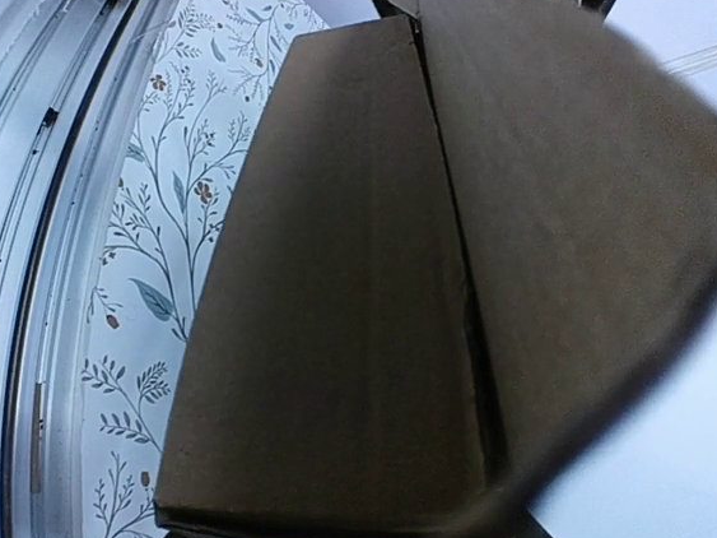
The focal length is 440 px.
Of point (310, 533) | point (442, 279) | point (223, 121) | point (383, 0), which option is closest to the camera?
point (310, 533)

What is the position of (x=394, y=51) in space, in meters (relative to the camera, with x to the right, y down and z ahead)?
(0.012, -0.074, 0.135)

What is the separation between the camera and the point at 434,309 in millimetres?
71

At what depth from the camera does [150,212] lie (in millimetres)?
250

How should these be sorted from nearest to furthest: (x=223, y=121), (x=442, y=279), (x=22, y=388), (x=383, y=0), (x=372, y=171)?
(x=442, y=279) < (x=372, y=171) < (x=22, y=388) < (x=383, y=0) < (x=223, y=121)

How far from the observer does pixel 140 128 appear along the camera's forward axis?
25.7 cm

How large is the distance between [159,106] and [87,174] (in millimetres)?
86

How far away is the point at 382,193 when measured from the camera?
90mm

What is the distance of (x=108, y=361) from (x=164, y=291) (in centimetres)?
5.9

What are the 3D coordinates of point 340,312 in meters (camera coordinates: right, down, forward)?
(-0.003, 0.007, 0.073)

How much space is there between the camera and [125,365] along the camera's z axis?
0.687 feet

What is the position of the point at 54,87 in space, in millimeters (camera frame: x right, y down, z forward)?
(-184, -110, 202)

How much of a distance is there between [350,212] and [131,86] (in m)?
0.26

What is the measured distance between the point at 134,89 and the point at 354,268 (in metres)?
0.27

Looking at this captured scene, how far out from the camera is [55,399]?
170 mm

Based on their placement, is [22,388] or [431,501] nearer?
[431,501]

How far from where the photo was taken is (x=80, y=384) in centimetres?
18.3

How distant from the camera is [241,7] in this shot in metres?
0.40

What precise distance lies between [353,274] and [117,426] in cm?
18.9

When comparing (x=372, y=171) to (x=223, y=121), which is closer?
(x=372, y=171)

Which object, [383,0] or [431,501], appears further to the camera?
[383,0]

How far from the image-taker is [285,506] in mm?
53
